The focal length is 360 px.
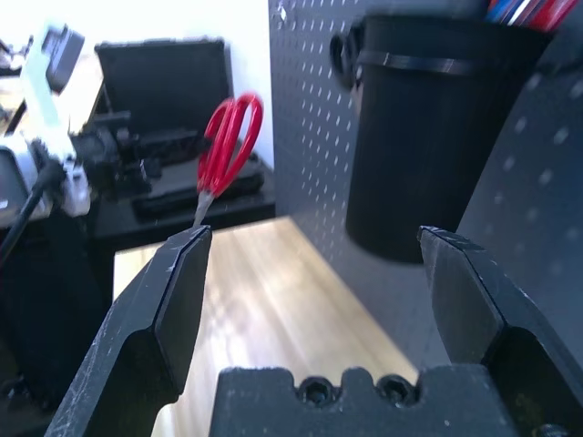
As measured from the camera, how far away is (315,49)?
435 millimetres

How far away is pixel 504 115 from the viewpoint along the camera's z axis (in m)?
0.159

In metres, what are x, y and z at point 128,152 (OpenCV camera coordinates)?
(-0.118, -0.048, 0.269)

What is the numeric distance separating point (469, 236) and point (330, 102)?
9.18 inches

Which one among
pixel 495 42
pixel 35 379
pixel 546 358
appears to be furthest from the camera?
pixel 35 379

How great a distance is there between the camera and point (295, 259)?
0.537 metres

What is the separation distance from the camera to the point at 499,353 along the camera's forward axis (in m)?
0.080

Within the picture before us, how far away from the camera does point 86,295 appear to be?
68.2 centimetres

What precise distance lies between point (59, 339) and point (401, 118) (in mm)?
969

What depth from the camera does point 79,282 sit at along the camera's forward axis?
0.664m

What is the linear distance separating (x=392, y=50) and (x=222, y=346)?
34.1 centimetres

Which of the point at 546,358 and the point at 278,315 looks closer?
the point at 546,358

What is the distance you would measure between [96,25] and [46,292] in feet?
3.353

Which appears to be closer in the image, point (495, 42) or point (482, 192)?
point (495, 42)

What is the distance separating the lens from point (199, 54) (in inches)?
54.14

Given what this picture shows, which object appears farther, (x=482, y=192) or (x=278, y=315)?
(x=278, y=315)

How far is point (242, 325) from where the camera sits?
42.1 cm

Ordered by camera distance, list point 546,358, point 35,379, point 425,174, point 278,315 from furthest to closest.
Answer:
1. point 35,379
2. point 278,315
3. point 425,174
4. point 546,358

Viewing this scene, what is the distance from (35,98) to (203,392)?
282mm

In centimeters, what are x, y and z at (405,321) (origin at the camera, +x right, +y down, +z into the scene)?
(12.1, 10.8, 36.5)

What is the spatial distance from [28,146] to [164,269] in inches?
7.88

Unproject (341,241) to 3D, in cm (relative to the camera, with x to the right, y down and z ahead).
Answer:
(7.0, 3.3, 46.6)

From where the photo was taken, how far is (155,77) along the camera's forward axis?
1.352 meters
